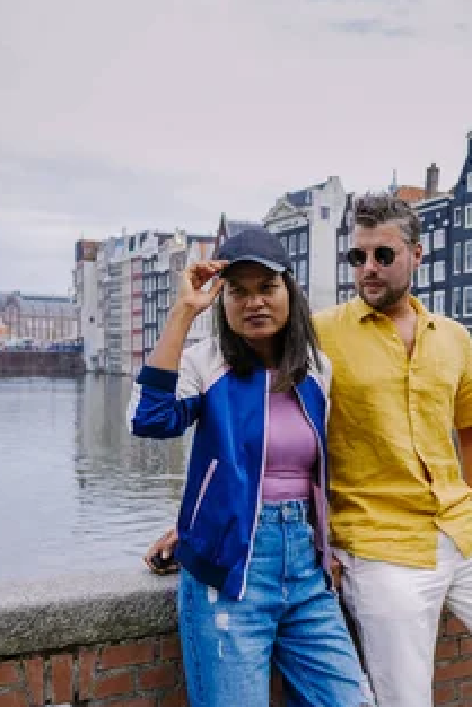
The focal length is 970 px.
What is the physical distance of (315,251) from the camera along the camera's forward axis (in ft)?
264

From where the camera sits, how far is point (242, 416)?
246cm

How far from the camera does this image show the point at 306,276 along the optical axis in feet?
261

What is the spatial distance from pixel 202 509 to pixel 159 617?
400 mm

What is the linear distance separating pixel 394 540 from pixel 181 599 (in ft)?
2.02

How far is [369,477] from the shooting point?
2.75 meters

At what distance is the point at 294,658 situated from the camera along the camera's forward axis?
8.11ft

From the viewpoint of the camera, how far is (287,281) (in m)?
2.64

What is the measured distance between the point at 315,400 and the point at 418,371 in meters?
0.38

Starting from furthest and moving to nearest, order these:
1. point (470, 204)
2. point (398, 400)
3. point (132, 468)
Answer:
1. point (470, 204)
2. point (132, 468)
3. point (398, 400)

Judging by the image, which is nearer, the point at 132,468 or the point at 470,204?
the point at 132,468

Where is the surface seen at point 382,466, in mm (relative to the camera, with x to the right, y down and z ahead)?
(418, 321, 2738)

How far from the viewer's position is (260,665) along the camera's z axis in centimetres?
238

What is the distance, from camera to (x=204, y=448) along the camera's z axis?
245cm

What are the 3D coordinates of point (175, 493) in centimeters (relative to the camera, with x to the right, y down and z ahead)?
(-173, 399, 2765)

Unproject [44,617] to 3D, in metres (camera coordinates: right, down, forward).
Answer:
(-0.48, 0.66, 2.44)

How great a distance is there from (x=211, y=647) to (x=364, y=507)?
620 millimetres

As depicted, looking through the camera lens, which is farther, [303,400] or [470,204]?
[470,204]

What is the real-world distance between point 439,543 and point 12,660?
3.90ft

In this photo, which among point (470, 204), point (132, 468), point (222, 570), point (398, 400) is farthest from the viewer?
point (470, 204)

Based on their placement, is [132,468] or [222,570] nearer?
[222,570]

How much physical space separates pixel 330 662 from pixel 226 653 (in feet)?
0.93

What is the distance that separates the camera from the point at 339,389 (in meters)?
2.79
